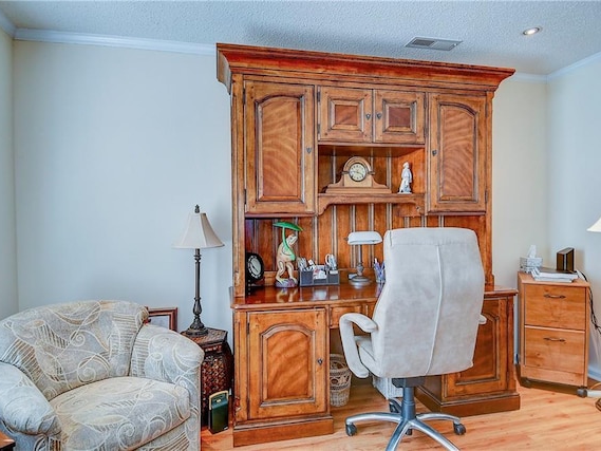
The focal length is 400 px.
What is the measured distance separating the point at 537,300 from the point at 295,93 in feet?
7.41

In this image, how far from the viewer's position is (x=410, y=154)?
2.90m

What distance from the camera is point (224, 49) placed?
2300 mm

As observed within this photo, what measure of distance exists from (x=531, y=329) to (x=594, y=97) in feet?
6.08

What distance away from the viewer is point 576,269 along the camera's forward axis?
10.6 ft

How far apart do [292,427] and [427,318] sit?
3.47 feet

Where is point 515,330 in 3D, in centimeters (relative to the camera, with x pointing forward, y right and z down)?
(346, 187, 91)

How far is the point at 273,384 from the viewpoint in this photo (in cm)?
232

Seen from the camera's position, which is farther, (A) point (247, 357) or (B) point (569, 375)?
(B) point (569, 375)

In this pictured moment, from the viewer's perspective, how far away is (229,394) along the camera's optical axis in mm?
2556

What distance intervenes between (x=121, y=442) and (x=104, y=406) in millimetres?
190

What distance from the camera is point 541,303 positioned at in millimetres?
2871

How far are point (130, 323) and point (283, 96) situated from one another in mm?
1614

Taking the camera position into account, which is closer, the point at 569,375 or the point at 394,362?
the point at 394,362

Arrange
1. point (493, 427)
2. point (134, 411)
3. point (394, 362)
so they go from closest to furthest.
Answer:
point (134, 411), point (394, 362), point (493, 427)

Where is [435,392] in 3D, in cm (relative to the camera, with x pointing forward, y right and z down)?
(263, 90, 111)

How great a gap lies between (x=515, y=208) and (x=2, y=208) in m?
3.81

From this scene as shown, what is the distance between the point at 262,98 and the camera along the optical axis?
2442 millimetres

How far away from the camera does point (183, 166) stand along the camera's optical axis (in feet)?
9.23

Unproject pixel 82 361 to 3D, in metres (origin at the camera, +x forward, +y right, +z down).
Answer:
(2.01, -1.11, 0.69)

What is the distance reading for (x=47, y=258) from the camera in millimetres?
2623

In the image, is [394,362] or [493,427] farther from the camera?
[493,427]

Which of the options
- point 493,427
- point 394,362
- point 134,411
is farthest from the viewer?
point 493,427
